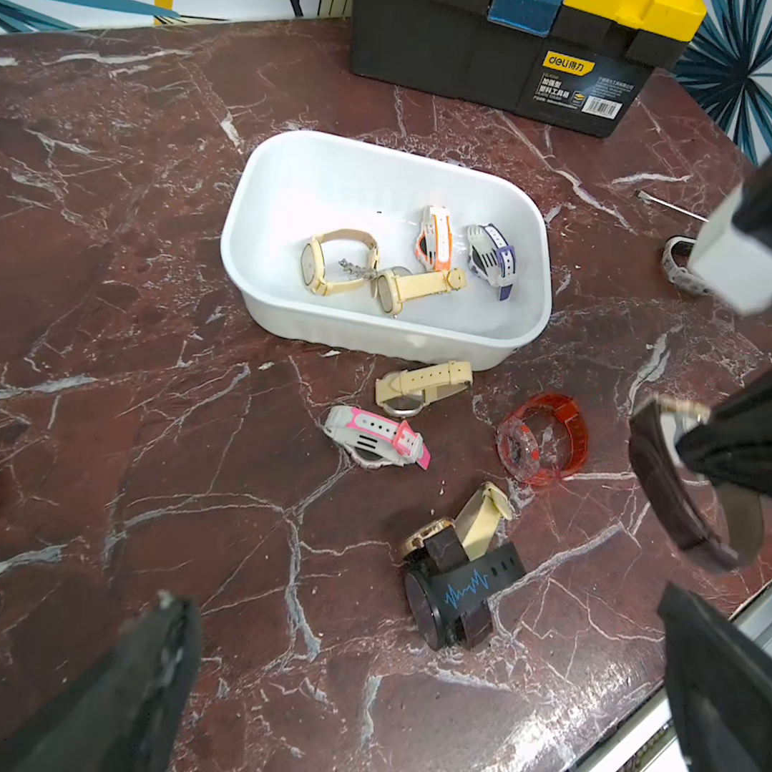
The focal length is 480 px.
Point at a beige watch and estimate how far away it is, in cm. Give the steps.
Position in the image: (408, 388)
Opposite edges: (375, 399), (472, 381)
Size in pixels = √((472 − 375)² + (399 − 381)²) = 99 px
Physical size ≈ 7.4 cm
Distance from the camera = focal length × physical size / size in pixels = 480 × 7.4 / 99 = 35.9 cm
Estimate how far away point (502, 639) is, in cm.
31.5
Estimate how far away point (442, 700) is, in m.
0.291
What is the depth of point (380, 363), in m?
0.388
